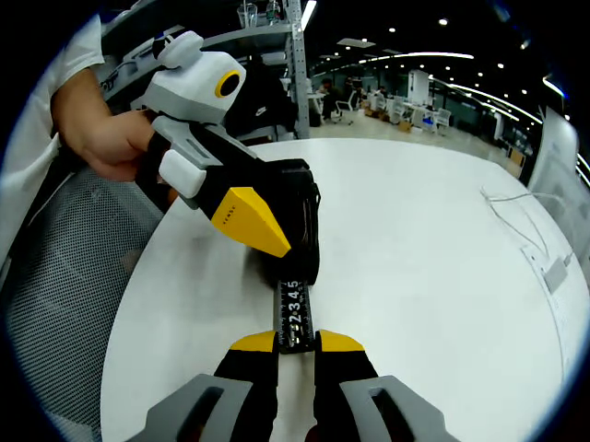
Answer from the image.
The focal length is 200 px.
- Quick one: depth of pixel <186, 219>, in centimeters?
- 24.2 cm.
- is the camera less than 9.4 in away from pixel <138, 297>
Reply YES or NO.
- YES.
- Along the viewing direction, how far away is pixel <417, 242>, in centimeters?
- 18.8 cm.
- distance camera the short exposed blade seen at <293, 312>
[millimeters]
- 123 mm.
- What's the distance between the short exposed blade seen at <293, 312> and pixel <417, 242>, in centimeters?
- 15.6 cm.
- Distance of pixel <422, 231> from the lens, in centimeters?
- 20.0 cm.
